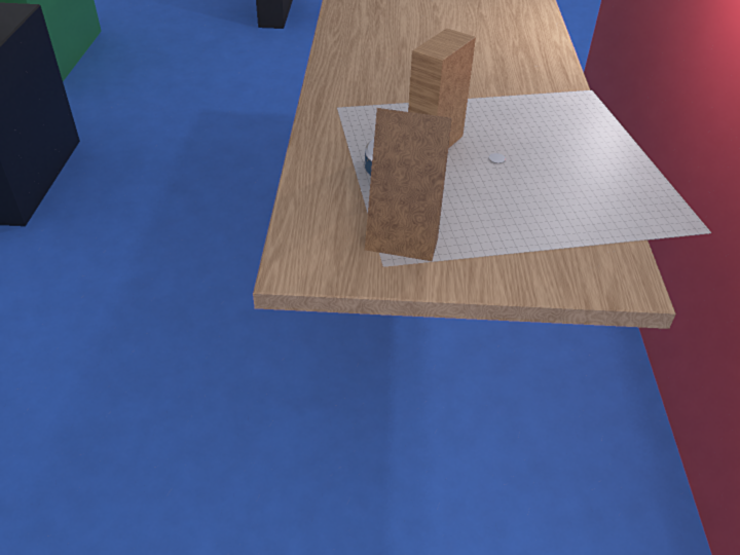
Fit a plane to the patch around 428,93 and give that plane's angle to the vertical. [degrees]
about 0°
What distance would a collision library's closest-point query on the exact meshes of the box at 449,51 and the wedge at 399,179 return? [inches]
about 6.8 inches
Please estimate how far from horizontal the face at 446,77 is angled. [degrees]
about 90°
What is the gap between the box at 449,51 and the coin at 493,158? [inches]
about 2.4 inches
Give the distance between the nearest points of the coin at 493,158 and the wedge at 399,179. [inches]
about 8.1 inches
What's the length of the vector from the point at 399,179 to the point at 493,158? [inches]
about 10.5 inches
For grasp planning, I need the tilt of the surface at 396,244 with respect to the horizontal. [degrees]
about 75°
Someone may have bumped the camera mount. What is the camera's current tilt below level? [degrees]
about 43°
